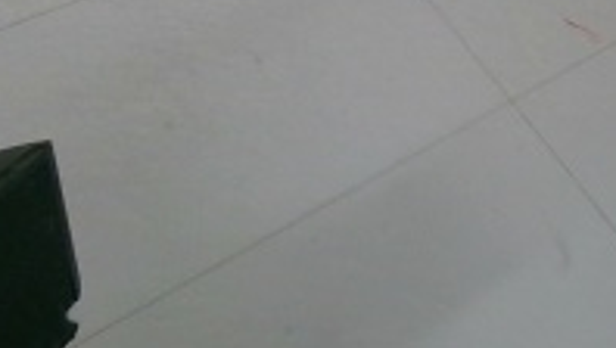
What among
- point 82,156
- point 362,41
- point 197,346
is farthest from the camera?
point 362,41

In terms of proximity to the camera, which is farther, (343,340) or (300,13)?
(300,13)

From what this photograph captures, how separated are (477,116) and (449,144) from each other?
0.014m

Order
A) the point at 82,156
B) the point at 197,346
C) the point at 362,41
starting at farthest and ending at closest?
1. the point at 362,41
2. the point at 82,156
3. the point at 197,346

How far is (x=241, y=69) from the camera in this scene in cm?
20.5

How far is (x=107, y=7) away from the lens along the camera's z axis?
0.690 feet

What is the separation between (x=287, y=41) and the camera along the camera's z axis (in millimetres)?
210

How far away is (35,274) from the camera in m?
0.081

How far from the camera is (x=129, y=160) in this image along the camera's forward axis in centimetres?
18.8

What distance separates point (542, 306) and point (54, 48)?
15.5cm

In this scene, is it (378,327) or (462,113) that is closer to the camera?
(378,327)

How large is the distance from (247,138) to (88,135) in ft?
0.139

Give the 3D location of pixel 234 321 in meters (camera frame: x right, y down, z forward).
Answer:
(-0.018, 0.037, 0.170)

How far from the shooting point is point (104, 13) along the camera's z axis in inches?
8.24

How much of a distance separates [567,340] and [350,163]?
78 mm

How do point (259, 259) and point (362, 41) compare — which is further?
point (362, 41)

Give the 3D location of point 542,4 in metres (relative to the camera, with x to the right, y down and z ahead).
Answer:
(0.080, -0.057, 0.227)

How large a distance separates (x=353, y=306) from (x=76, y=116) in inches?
3.61

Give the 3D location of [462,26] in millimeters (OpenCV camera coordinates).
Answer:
(50, -48, 220)

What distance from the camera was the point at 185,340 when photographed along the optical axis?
16.7 cm

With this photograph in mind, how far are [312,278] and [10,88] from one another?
9.8cm

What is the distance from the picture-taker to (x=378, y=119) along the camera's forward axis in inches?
7.90

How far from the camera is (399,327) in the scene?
0.172 metres
